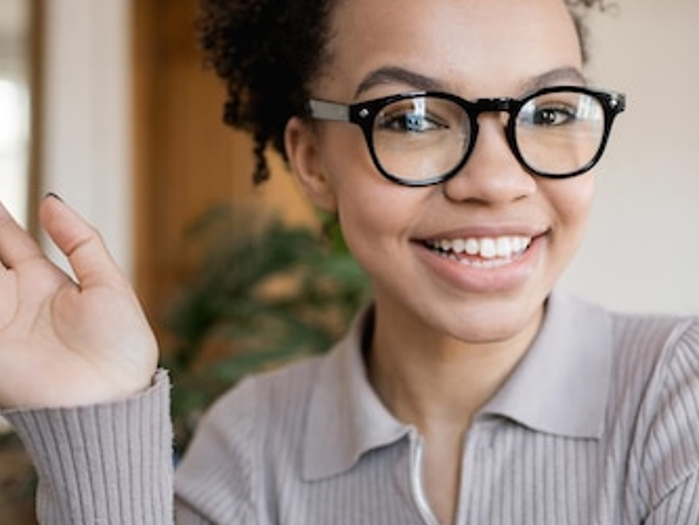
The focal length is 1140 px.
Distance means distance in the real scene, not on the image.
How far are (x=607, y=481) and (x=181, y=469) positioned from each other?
447mm

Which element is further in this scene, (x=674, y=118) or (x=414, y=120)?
(x=674, y=118)

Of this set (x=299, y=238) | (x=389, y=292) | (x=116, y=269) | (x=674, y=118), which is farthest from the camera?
(x=674, y=118)

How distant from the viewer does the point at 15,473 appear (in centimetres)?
497

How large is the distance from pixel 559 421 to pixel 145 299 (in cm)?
468

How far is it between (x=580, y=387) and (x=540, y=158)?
0.23m

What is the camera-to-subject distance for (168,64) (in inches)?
221

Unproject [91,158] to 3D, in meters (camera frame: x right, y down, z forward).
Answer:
(-1.17, -0.47, 5.34)

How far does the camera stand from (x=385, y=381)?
118 cm

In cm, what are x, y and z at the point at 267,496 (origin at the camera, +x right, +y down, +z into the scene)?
(-8, 23, 112)

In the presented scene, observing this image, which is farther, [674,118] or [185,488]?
[674,118]

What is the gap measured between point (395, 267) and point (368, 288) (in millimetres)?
1301

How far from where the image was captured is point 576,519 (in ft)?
3.34

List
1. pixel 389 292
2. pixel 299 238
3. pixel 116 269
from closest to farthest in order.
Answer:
pixel 116 269 < pixel 389 292 < pixel 299 238

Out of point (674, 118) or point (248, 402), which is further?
point (674, 118)

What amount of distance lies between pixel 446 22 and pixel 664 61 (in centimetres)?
755

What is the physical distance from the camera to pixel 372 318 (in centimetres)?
126

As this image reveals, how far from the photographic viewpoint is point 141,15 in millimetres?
5640

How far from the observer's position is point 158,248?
5586 mm

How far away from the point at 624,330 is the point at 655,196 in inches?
281

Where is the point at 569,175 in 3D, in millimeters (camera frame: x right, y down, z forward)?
(196, -78, 1005)

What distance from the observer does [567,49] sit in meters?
1.03

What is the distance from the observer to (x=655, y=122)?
8.03 meters
